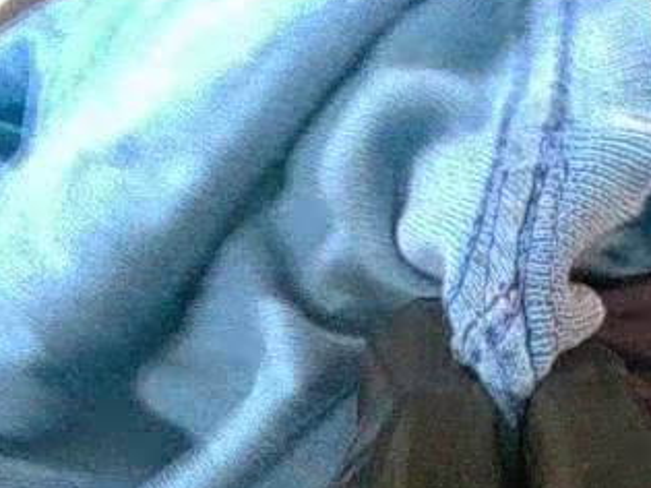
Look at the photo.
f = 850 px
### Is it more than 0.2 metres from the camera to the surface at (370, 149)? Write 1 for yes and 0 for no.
0

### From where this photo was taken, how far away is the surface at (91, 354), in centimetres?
It's 10.3 centimetres away.

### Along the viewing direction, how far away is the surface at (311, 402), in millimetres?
Estimated at 97 millimetres.

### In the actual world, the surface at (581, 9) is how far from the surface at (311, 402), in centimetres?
roughly 5.3 centimetres

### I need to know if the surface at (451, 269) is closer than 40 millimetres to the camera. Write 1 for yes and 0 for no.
0

